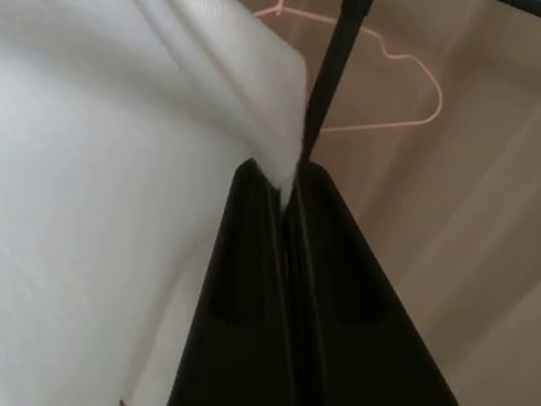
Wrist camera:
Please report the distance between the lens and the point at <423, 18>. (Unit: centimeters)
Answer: 59.3 centimeters
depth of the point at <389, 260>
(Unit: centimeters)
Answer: 83.1 centimeters
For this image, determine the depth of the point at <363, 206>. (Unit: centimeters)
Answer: 79.3 centimeters
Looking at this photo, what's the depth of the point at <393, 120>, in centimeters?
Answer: 69.7 centimeters
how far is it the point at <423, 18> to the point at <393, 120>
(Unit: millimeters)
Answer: 150 millimeters
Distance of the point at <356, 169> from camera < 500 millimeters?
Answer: no
